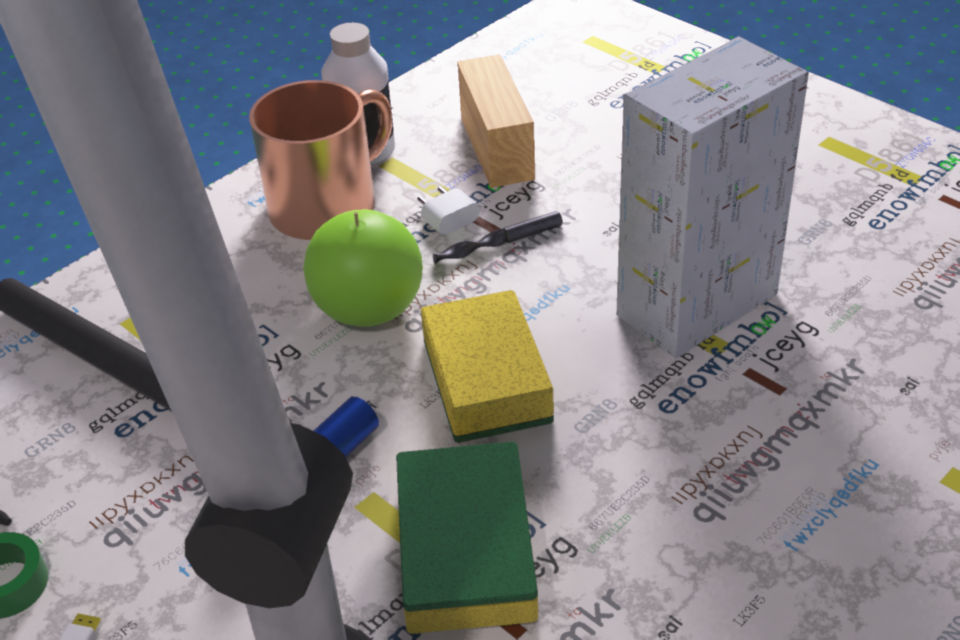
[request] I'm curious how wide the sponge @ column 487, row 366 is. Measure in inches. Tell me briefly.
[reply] roughly 2.7 inches
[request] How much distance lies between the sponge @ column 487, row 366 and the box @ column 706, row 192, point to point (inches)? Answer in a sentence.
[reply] That's roughly 6.9 inches.
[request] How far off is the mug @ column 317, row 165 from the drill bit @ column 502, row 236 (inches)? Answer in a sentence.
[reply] It's about 5.7 inches.
